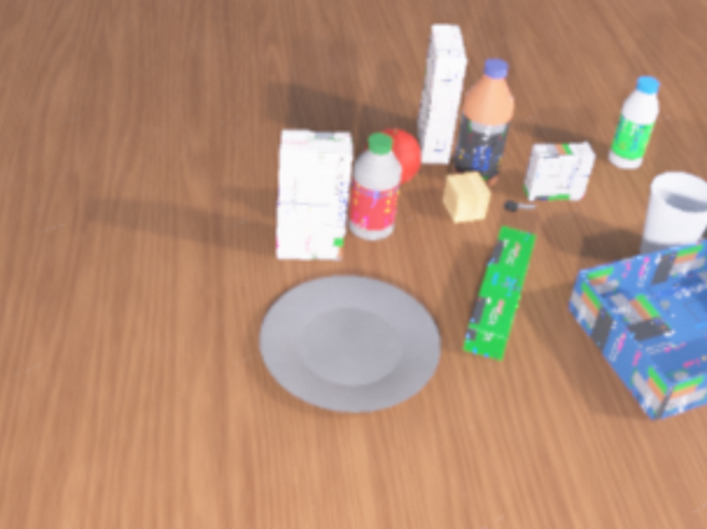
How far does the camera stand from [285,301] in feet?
3.904

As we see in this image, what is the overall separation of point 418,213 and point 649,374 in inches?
15.62

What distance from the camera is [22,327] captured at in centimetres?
114.9

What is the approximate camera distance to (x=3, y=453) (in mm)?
1028

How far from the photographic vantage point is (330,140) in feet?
3.825

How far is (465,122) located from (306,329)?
381 mm

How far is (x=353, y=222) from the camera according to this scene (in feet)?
4.259

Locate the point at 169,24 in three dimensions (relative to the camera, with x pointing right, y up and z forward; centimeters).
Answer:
(-31.0, 40.5, 165.5)

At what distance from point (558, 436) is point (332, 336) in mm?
282

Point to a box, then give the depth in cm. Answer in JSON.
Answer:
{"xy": [313, 194], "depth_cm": 119.2}

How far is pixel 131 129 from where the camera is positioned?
1.435 m

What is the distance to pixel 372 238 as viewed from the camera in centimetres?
130.1

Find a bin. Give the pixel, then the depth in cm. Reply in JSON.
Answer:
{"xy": [689, 325], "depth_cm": 122.6}

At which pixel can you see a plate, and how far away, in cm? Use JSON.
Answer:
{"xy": [351, 343], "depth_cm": 116.2}

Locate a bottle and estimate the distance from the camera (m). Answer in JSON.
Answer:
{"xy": [635, 124], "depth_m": 1.407}

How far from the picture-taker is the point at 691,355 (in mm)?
1189

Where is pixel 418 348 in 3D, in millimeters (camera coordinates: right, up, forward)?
(77, -97, 1155)

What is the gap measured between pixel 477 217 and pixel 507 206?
2.12 inches
